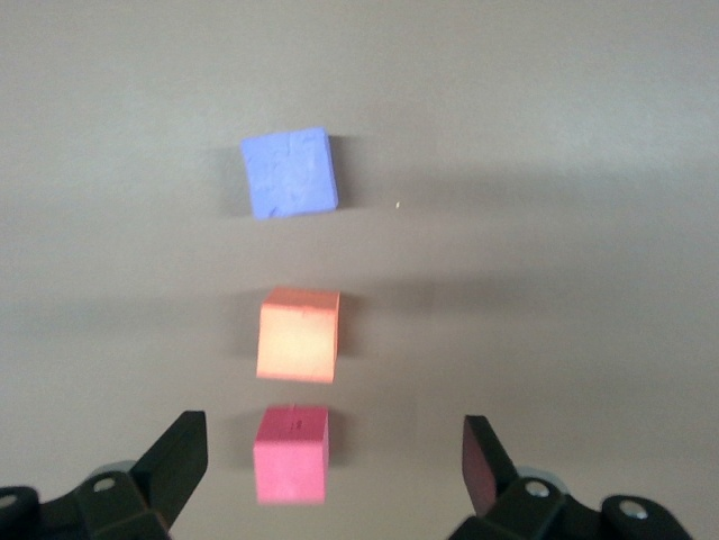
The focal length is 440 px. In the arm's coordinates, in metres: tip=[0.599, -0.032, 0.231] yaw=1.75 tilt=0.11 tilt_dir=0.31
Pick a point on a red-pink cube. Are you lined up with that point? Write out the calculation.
Red-pink cube: pixel (290, 449)
Where the gripper would land: (348, 291)
Offset right in the image ≈ -0.051 m
Offset up in the image ≈ -0.127 m
Image right, in the arm's axes = (cos(yaw), sin(yaw)) = (cos(1.75), sin(1.75)) = (-0.178, 0.984)
Image up, in the arm's axes = (-sin(yaw), cos(yaw)) = (-0.984, -0.178)
Move = offset right * image right + offset up * image up = -0.051 * (-0.178, 0.984) + (-0.127) * (-0.984, -0.178) = (0.134, -0.028) m
New position = tip + move = (0.599, -0.032) + (0.134, -0.028) = (0.733, -0.060) m
Length of the move = sqrt(0.134^2 + (-0.028)^2) = 0.137 m
Lined up (within 0.02 m)? 0.137 >= 0.02, so no
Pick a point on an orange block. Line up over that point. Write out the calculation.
Orange block: pixel (298, 317)
Where the gripper would land: (348, 291)
Offset right in the image ≈ -0.038 m
Offset up in the image ≈ -0.006 m
Image right, in the arm's axes = (cos(yaw), sin(yaw)) = (cos(1.75), sin(1.75)) = (-0.178, 0.984)
Image up, in the arm's axes = (-sin(yaw), cos(yaw)) = (-0.984, -0.178)
Move = offset right * image right + offset up * image up = -0.038 * (-0.178, 0.984) + (-0.006) * (-0.984, -0.178) = (0.013, -0.036) m
New position = tip + move = (0.599, -0.032) + (0.013, -0.036) = (0.612, -0.068) m
Length of the move = sqrt(0.013^2 + (-0.036)^2) = 0.038 m
Lined up before moving (within 0.02 m)? 0.038 >= 0.02, so no
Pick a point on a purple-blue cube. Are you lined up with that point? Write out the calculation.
Purple-blue cube: pixel (290, 174)
Where the gripper would land: (348, 291)
Offset right in the image ≈ -0.038 m
Offset up in the image ≈ 0.102 m
Image right, in the arm's axes = (cos(yaw), sin(yaw)) = (cos(1.75), sin(1.75)) = (-0.178, 0.984)
Image up, in the arm's axes = (-sin(yaw), cos(yaw)) = (-0.984, -0.178)
Move = offset right * image right + offset up * image up = -0.038 * (-0.178, 0.984) + 0.102 * (-0.984, -0.178) = (-0.094, -0.056) m
New position = tip + move = (0.599, -0.032) + (-0.094, -0.056) = (0.505, -0.088) m
Length of the move = sqrt((-0.094)^2 + (-0.056)^2) = 0.109 m
Lined up (within 0.02 m)? 0.109 >= 0.02, so no
